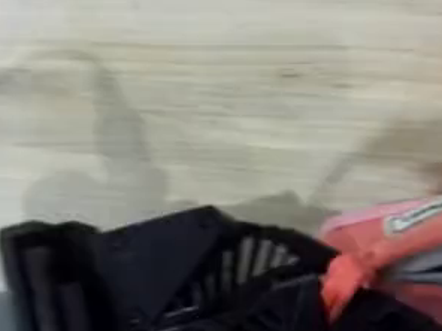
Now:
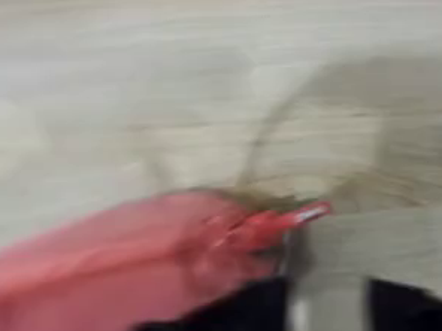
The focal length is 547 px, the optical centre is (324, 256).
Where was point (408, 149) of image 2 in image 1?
out of view
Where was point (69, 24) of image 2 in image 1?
out of view
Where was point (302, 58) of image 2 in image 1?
out of view
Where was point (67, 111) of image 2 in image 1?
out of view
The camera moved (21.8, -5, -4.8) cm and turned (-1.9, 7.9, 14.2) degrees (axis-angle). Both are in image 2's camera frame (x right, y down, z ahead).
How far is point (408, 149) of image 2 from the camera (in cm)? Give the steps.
Same point in image 1: out of view, so can't triangulate
Depth by eye ≈ 32.2 cm
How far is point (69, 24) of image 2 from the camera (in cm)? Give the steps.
Same point in image 1: out of view, so can't triangulate
Depth by eye ≈ 31.7 cm
